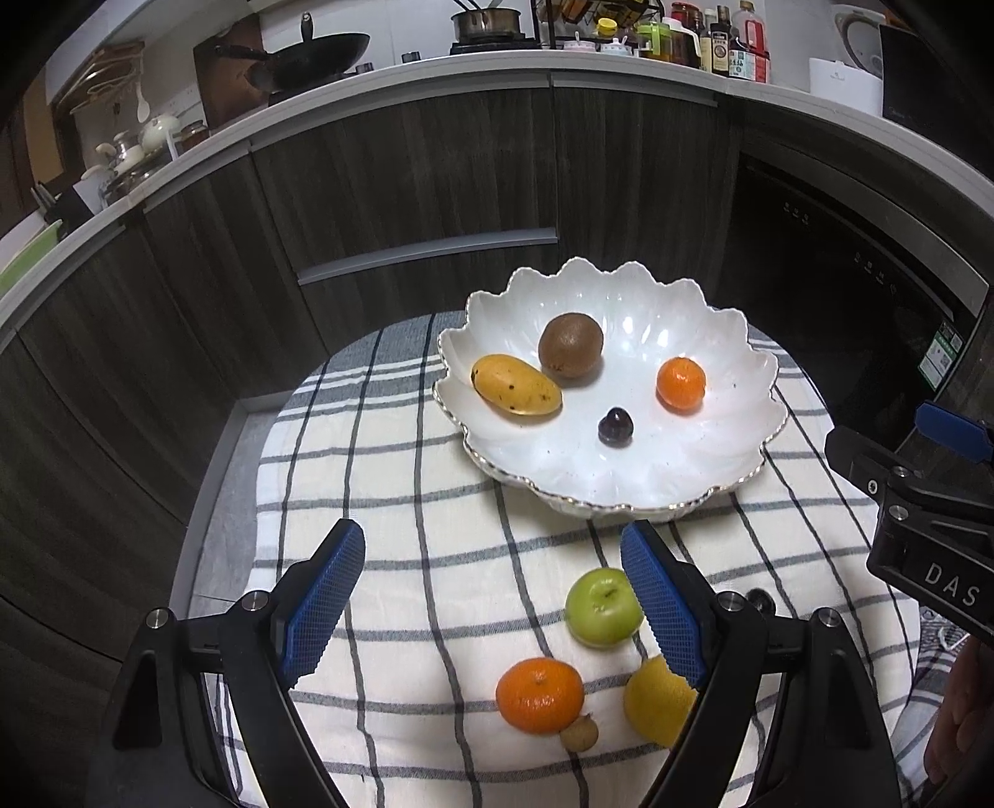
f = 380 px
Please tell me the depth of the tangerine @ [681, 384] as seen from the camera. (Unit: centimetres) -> about 29.2cm
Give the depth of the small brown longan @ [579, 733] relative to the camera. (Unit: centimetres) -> about 15.5cm
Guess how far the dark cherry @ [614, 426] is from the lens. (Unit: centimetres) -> about 28.2cm
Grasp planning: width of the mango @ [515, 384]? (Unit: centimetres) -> about 4.6cm
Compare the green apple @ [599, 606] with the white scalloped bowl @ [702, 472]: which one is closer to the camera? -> the green apple
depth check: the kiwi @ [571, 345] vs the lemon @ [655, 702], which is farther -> the kiwi
